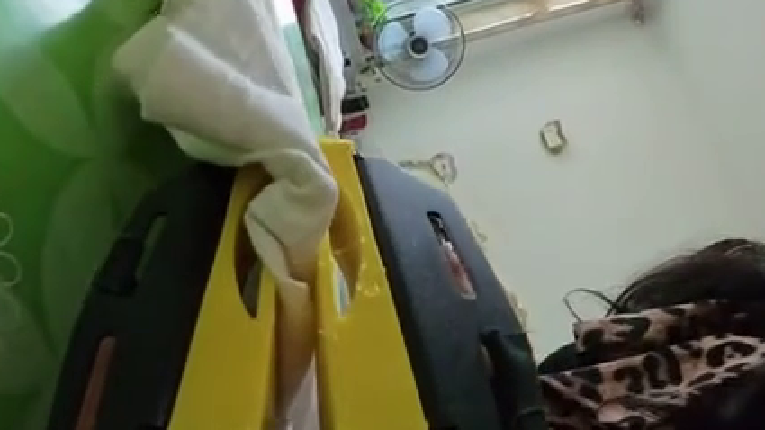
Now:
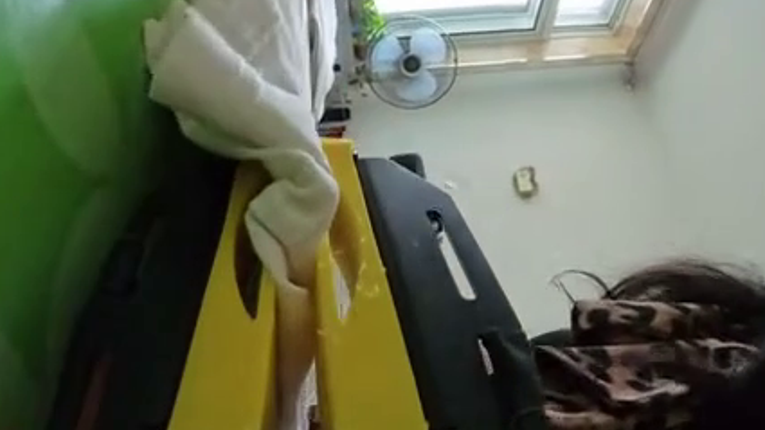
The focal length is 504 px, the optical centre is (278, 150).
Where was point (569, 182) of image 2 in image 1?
[595, 129]
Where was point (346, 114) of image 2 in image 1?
[363, 102]
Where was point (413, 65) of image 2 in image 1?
[420, 46]
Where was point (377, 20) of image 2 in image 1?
[377, 6]
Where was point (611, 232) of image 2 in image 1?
[642, 175]
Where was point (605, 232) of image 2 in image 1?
[637, 176]
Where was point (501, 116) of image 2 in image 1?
[517, 75]
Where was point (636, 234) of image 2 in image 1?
[671, 169]
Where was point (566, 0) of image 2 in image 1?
out of view
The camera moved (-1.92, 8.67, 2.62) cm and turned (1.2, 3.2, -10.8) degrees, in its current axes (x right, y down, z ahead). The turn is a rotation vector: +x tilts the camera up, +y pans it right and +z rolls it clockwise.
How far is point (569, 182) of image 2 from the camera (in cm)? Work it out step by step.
Same point in image 1: (595, 129)
Lens distortion: too large to triangulate
Estimated depth ≈ 287.9 cm
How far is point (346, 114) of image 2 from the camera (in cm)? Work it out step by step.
Same point in image 1: (363, 102)
Lens distortion: small
Without the rotation = (363, 102) rotated by (-1.2, -3.2, 10.8) degrees = (341, 127)
Parallax in y = 127 - 114 = 13 px
Pixels from centre = 127 - 150 = -23 px
Depth = (focal length · move down - pixels from centre · move ahead) / parallax = (504 · 8.67 - (-23) · 2.62) / 13 = (4369.68 - (-60.26)) / 13 = 4429.94 / 13 = 340.8 cm
